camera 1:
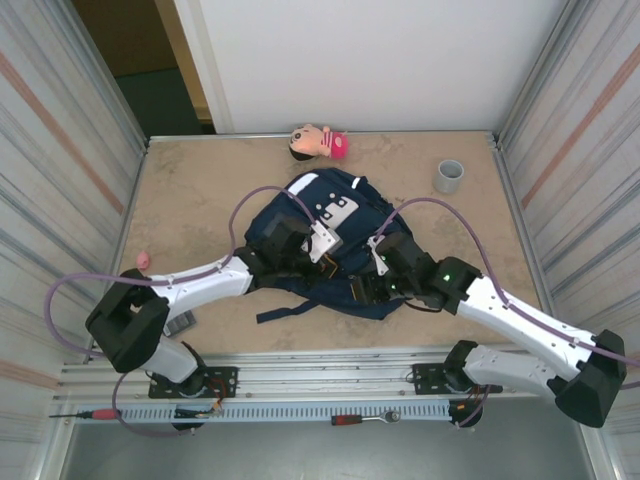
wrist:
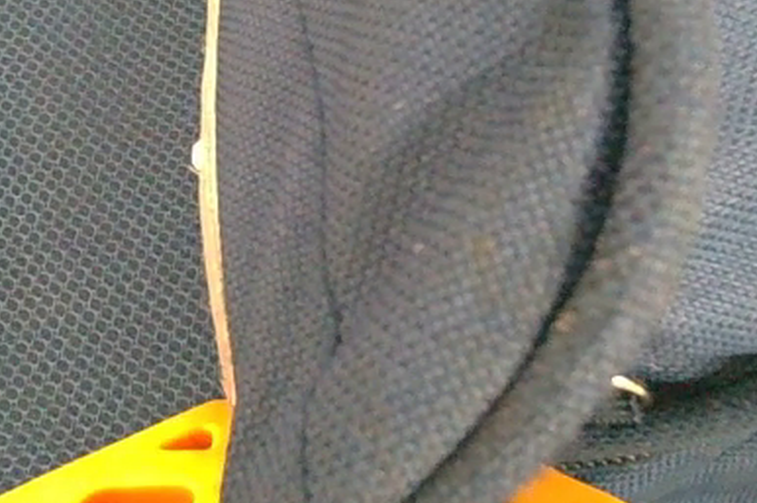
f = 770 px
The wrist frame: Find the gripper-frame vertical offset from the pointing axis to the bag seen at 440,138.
5 centimeters up
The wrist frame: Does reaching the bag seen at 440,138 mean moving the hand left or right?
Right
